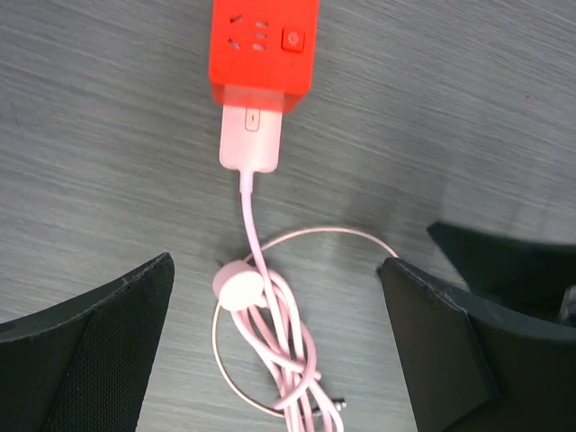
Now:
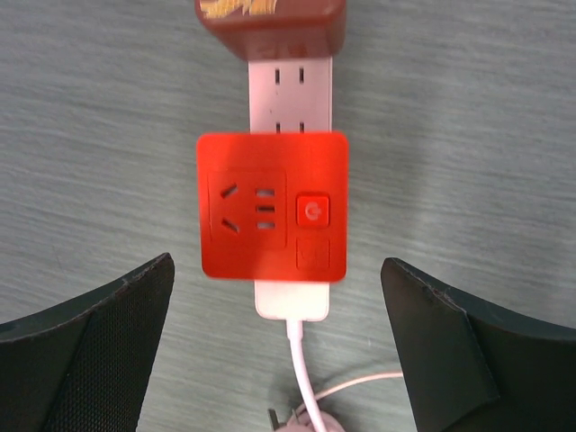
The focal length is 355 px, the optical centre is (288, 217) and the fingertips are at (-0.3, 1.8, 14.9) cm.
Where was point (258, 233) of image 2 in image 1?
[253, 52]
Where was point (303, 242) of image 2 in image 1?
[283, 62]
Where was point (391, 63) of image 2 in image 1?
out of view
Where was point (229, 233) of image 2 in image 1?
[232, 49]
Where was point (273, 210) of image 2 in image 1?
[265, 36]
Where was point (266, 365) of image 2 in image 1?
[215, 227]
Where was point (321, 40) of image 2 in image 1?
out of view
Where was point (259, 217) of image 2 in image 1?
[255, 40]
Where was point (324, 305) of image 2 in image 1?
[274, 159]
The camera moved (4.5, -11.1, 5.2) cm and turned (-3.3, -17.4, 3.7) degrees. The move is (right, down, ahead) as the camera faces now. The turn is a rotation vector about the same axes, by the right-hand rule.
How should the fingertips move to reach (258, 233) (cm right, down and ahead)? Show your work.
Same point in image 1: (253, 52)
Lens distortion: small
Without the rotation = (253, 52) rotated by (3.3, 17.4, -3.7) degrees = (351, 23)
Parallax in y = 23 - 233 = -210 px
Pixels from centre = 23 - 217 = -194 px
Depth = (focal length * move down - pixels from centre * move ahead) / parallax = (355 * (-11.1) - (-194) * 5.2) / (-210) = (-3940.5 - (-1008.8)) / (-210) = -2931.7 / (-210) = 14.0 cm
Right of the camera = (x - centre x) * depth / focal length = (258 - 288) * 14.0 / 355 = -1.2 cm
Down from the camera = (y - centre y) * depth / focal length = (233 - 217) * 14.0 / 355 = 0.6 cm
From the fingertips = (right, down, depth) - fingertips = (-1.2, 0.6, 14.0) - (-0.3, 1.8, 14.9) = (-0.9, -1.2, -0.9) cm
Between the fingers? maybe
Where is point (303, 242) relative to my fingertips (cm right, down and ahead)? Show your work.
Same point in image 1: (283, 62)
Lens distortion: small
Without the rotation = (283, 62) rotated by (3.3, 17.4, -3.7) degrees = (383, 27)
Parallax in y = 27 - 242 = -215 px
Pixels from centre = 27 - 217 = -190 px
Depth = (focal length * move down - pixels from centre * move ahead) / parallax = (355 * (-11.1) - (-190) * 5.2) / (-215) = (-3940.5 - (-988)) / (-215) = -2952.5 / (-215) = 13.7 cm
Right of the camera = (x - centre x) * depth / focal length = (303 - 288) * 13.7 / 355 = 0.6 cm
Down from the camera = (y - centre y) * depth / focal length = (242 - 217) * 13.7 / 355 = 1.0 cm
From the fingertips = (right, down, depth) - fingertips = (0.6, 1.0, 13.7) - (-0.3, 1.8, 14.9) = (0.9, -0.8, -1.2) cm
Between the fingers? maybe
